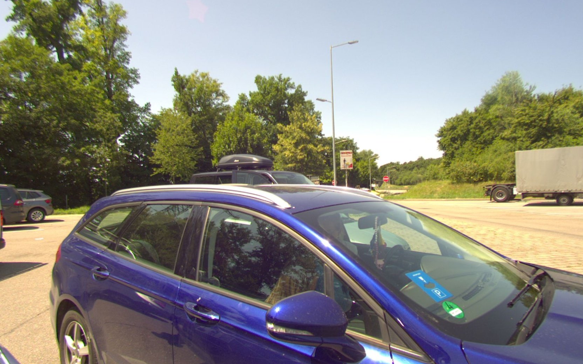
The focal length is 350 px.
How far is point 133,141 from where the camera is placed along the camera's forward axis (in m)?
37.6

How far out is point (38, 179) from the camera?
26.4 meters

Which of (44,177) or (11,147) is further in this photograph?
(44,177)

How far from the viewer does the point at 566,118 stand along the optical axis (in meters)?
36.4

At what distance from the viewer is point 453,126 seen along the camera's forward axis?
47.7 meters

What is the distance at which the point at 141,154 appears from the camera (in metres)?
38.1

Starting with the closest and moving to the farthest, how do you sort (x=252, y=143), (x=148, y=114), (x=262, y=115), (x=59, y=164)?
1. (x=59, y=164)
2. (x=252, y=143)
3. (x=148, y=114)
4. (x=262, y=115)

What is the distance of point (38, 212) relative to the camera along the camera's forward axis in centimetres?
1559

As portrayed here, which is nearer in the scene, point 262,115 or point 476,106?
point 476,106

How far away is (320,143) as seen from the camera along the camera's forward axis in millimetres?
24757

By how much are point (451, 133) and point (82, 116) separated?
43.4 meters

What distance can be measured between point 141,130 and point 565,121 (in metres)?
44.7

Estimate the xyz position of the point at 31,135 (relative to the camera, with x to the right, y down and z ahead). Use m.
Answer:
(-19.30, -3.38, 25.41)

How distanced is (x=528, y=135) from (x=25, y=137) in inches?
1774

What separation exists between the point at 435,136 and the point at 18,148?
158 feet

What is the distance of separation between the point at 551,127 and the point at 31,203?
141ft

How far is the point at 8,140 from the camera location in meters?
23.4

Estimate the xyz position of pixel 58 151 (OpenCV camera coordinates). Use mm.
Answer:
(-16515, -2077, 24311)

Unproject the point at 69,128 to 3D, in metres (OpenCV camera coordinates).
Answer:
(-16.10, -3.76, 24.93)

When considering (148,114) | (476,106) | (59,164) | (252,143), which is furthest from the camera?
(476,106)

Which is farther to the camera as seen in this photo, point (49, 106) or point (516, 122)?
point (516, 122)

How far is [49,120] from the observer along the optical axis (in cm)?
2447

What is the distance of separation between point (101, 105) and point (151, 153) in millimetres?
7642
